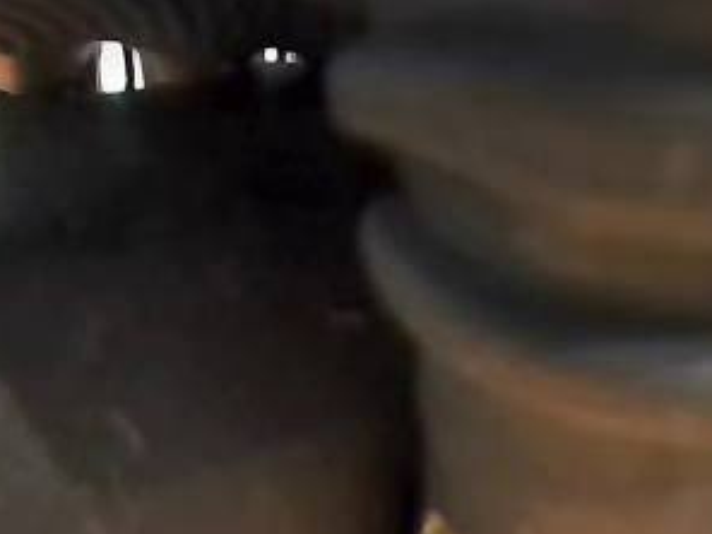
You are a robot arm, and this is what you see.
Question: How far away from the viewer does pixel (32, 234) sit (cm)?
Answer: 6.7

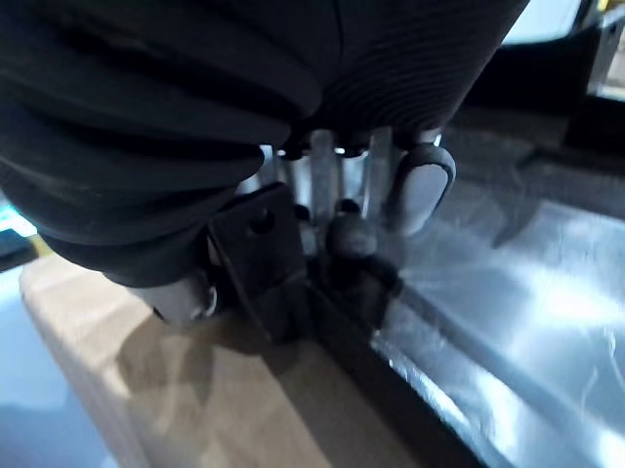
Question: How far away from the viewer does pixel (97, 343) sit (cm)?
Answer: 10.4

